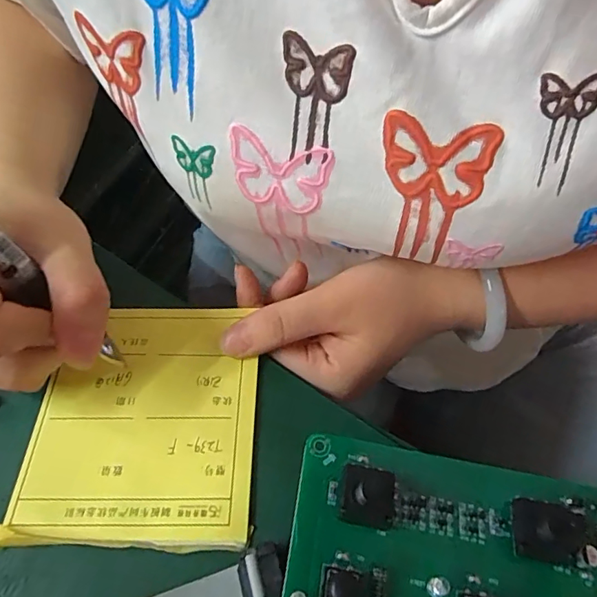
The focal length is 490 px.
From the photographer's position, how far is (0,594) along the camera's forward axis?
182 mm

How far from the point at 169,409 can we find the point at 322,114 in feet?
0.47

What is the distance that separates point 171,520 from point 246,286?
11.4cm

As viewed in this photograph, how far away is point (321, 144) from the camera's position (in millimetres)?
190

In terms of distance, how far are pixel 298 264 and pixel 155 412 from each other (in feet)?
0.34

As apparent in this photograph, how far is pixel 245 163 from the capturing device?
20.3 centimetres

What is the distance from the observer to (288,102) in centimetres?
18.6

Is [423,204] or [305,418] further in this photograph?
[305,418]

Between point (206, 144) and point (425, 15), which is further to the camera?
point (206, 144)

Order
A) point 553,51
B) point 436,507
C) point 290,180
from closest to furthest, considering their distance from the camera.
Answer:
point 553,51, point 436,507, point 290,180

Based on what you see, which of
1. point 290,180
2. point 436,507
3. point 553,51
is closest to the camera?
point 553,51

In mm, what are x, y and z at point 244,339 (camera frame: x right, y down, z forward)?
(-26, 19, 228)

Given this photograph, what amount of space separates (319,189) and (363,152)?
24mm

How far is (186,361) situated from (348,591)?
0.391ft

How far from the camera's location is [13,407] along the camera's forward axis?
22.1 centimetres

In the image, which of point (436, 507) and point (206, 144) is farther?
point (206, 144)

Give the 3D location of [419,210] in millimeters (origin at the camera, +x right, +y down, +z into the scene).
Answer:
(48, -35, 191)

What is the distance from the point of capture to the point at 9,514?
0.635 ft

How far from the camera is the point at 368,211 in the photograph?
0.659ft

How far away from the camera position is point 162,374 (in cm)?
22.7

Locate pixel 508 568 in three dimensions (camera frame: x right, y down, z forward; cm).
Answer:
(7.1, 9.1, 16.7)

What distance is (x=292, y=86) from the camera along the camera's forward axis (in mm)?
182

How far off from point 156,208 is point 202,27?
56.5 cm
